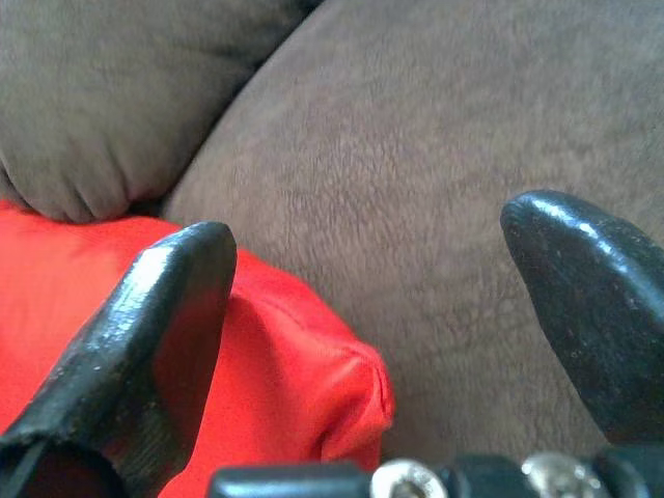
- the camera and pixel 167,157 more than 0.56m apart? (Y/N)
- N
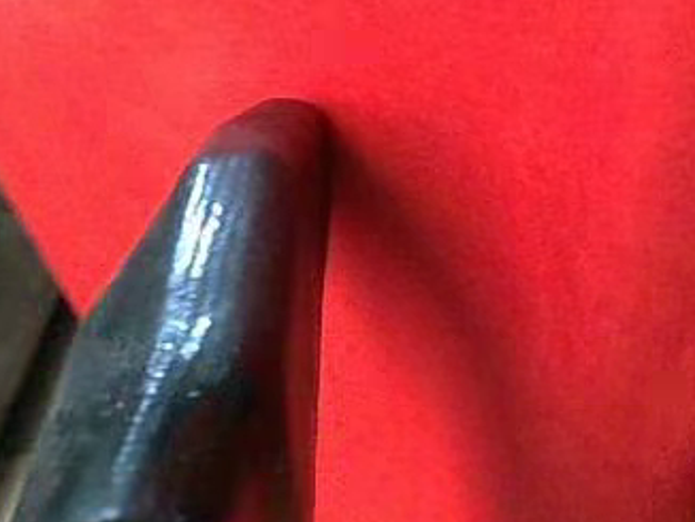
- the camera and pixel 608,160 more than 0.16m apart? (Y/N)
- N
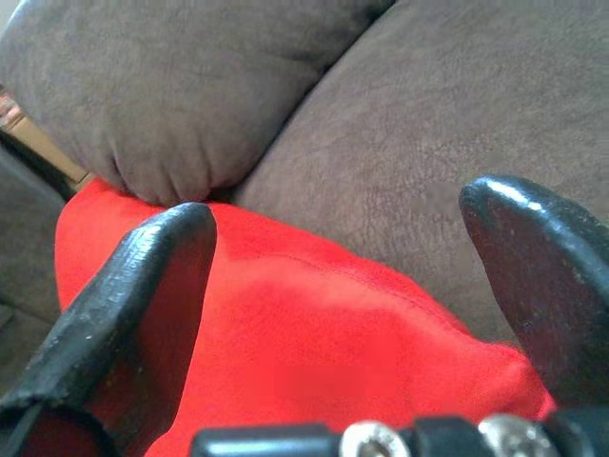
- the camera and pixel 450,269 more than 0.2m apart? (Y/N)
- N
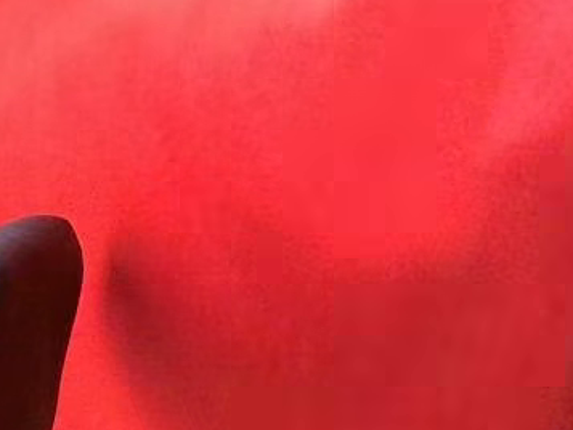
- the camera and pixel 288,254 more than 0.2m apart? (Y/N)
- N
